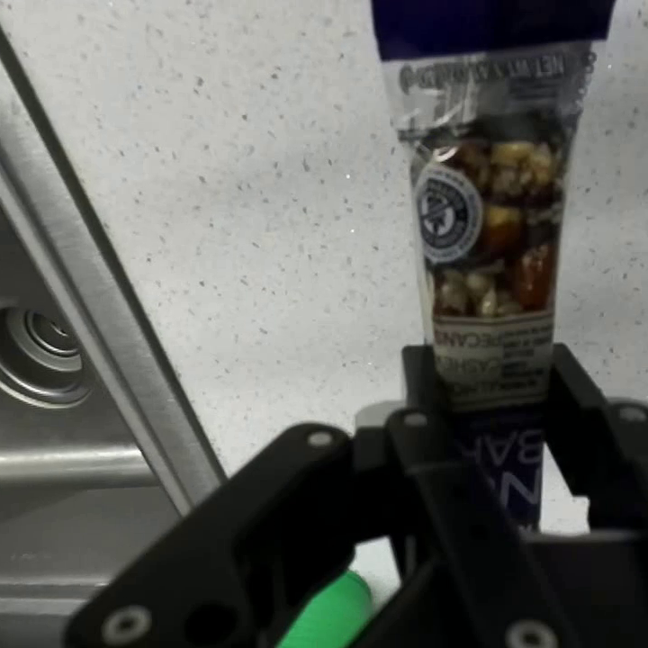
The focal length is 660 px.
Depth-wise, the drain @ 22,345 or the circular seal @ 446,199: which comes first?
the circular seal
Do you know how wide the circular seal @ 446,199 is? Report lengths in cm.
approx. 1.3 cm
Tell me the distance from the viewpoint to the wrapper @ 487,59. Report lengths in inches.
approx. 4.6 in
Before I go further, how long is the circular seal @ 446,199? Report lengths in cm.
approx. 1.9 cm
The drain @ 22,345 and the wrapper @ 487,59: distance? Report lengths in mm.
approx. 576 mm
